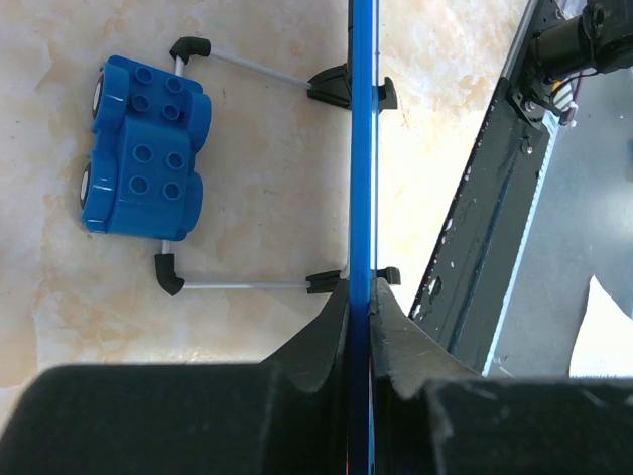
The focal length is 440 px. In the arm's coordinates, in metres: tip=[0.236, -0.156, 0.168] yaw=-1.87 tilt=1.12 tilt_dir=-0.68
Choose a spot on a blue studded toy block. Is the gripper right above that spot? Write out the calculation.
Blue studded toy block: at (142, 188)
Going straight down, the gripper lands at: (210, 286)
Gap right in the image ≈ -0.049 m
Gap up in the image ≈ 0.050 m
Image right, in the arm's axes = (cos(yaw), sin(yaw)) = (cos(-1.87), sin(-1.87)) = (-0.295, -0.956)
Image up, in the arm's axes = (-sin(yaw), cos(yaw)) = (0.956, -0.295)
Move = gap right × image right + gap up × image up = -0.049 × (-0.295, -0.956) + 0.050 × (0.956, -0.295) = (0.062, 0.032) m
New position = tip + move = (0.236, -0.156) + (0.062, 0.032) = (0.298, -0.124) m
Distance to move = √(0.062² + 0.032²) = 0.070 m
Lined up (within 0.02 m)? 0.070 ≥ 0.02, so no
